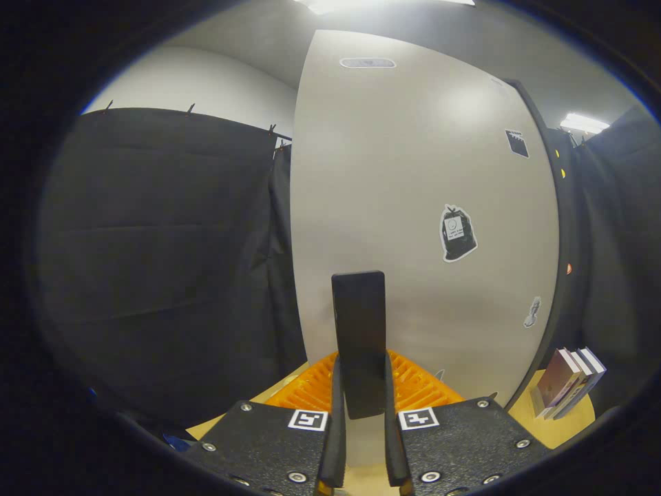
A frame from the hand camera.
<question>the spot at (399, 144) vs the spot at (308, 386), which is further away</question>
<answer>Of the spot at (399, 144) and the spot at (308, 386), the more remote from the camera is the spot at (399, 144).</answer>
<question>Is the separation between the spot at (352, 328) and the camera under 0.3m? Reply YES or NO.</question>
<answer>YES</answer>
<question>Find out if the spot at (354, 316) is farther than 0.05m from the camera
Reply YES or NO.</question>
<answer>YES</answer>
